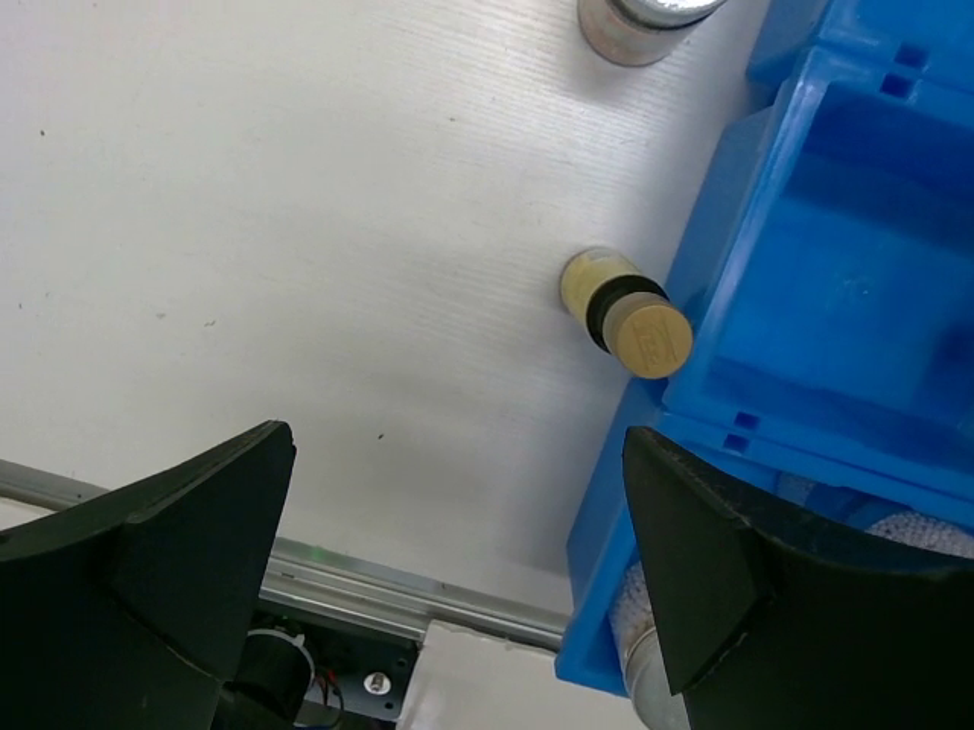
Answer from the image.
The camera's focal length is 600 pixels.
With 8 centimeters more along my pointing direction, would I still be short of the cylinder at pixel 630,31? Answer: yes
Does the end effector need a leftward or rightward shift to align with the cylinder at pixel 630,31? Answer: right
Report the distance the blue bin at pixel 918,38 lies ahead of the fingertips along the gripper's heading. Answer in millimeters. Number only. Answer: 154
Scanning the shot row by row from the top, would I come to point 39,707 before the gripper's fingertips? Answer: no
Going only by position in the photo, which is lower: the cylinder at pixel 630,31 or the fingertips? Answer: the fingertips
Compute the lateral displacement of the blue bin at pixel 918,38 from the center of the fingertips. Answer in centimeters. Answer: right by 16.8
